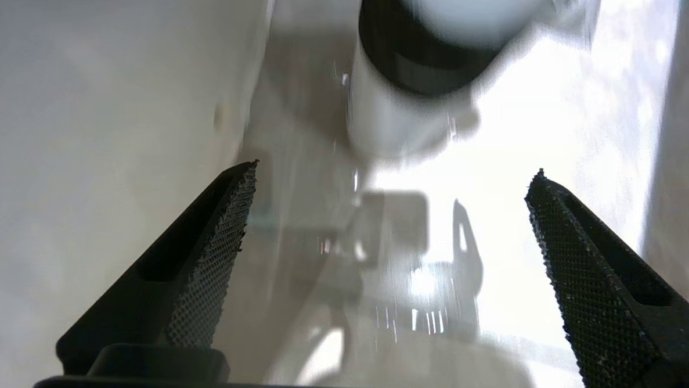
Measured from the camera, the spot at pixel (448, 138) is 11.2 in away.
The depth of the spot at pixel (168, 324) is 2.5 in.
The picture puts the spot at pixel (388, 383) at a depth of 10.6 in.
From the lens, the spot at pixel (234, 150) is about 11.5 in away.
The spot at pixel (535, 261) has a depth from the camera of 10.4 in.
